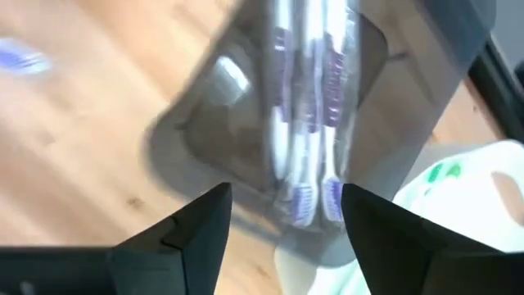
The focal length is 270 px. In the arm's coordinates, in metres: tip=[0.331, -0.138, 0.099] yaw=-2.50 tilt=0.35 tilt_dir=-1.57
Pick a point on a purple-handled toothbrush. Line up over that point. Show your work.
Purple-handled toothbrush: at (337, 15)
Where the gripper would land: (246, 160)
Error right in the image ≈ 0.050 m
Error up in the image ≈ 0.097 m
Image right, in the arm's axes = (cos(yaw), sin(yaw)) = (cos(-2.50), sin(-2.50)) = (-0.801, -0.598)
Image up, in the arm's axes = (-sin(yaw), cos(yaw)) = (0.598, -0.801)
Move = error right × image right + error up × image up = 0.050 × (-0.801, -0.598) + 0.097 × (0.598, -0.801) = (0.018, -0.108) m
Goal = tip + move = (0.331, -0.138) + (0.018, -0.108) = (0.349, -0.246) m
Distance to move = √(0.018² + (-0.108)²) = 0.109 m
Lined up before the move (within 0.02 m)? 0.109 ≥ 0.02, so no
